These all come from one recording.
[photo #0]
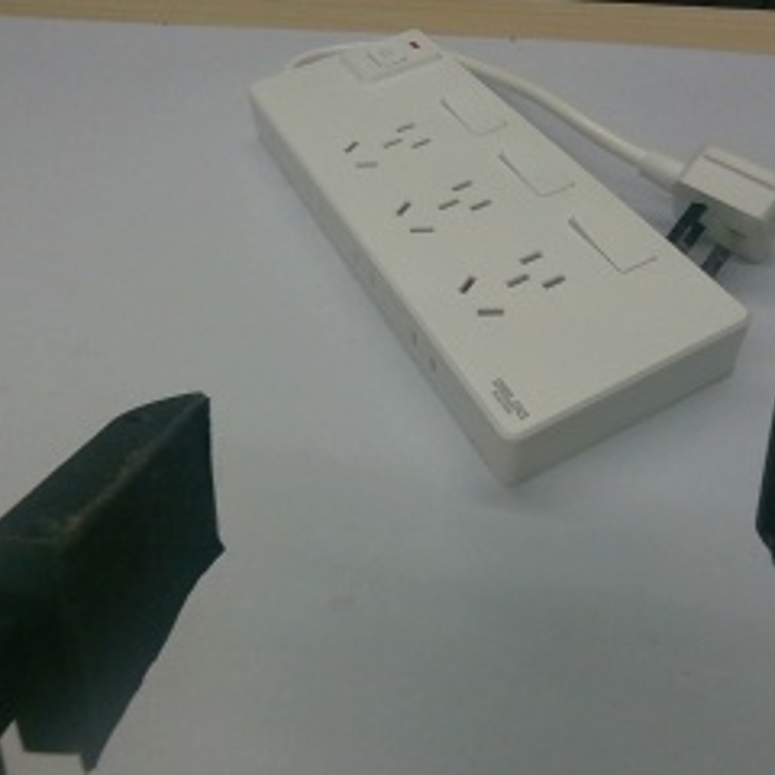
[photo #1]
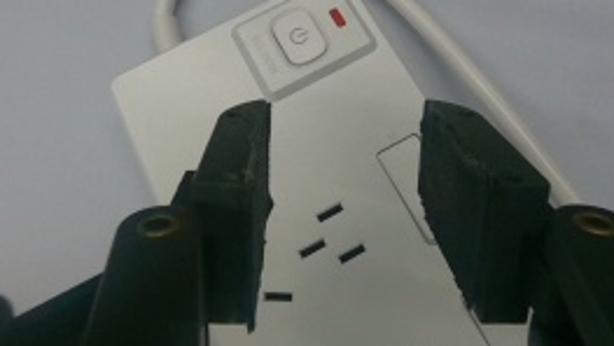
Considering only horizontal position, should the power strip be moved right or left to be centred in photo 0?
left
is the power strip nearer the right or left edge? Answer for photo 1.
left
